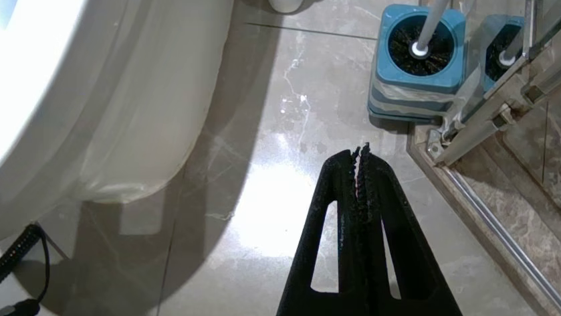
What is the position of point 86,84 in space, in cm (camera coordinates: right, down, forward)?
(-13.8, -5.2, 32.5)

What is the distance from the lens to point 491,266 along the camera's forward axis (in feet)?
1.97

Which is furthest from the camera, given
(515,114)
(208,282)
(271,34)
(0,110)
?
(271,34)

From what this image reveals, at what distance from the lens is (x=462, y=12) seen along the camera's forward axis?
50.4 centimetres

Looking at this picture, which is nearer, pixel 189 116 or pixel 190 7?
pixel 190 7

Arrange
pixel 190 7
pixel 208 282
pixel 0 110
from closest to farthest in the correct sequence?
1. pixel 0 110
2. pixel 190 7
3. pixel 208 282

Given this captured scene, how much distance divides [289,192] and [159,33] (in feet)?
0.97

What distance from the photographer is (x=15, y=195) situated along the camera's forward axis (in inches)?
11.93

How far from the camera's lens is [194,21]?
1.929ft

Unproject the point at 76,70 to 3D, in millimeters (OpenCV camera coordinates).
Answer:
(-135, -58, 303)

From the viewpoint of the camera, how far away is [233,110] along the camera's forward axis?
2.269 feet

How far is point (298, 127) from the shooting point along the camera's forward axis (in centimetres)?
67.7

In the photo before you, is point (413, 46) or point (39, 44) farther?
point (413, 46)

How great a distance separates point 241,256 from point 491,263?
0.37m

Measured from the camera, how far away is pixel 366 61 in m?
0.69

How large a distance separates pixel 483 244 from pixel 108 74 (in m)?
0.53

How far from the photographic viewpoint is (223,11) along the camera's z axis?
69.0 centimetres

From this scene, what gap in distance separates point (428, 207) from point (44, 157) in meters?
0.51

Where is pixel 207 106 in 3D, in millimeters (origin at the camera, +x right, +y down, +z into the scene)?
(-111, -78, 687)

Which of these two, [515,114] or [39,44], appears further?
[515,114]

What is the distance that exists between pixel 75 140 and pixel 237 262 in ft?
1.15

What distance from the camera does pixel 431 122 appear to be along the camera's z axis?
59.9 centimetres

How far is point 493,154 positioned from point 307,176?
0.27m
